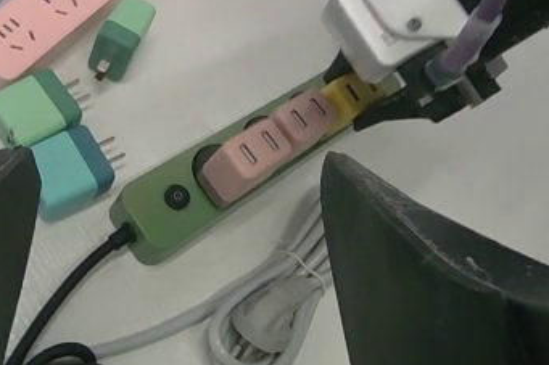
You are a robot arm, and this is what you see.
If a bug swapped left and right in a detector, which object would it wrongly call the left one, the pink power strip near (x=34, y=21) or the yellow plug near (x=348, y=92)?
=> The yellow plug.
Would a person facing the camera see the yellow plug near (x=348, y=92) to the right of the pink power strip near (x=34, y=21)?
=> No.
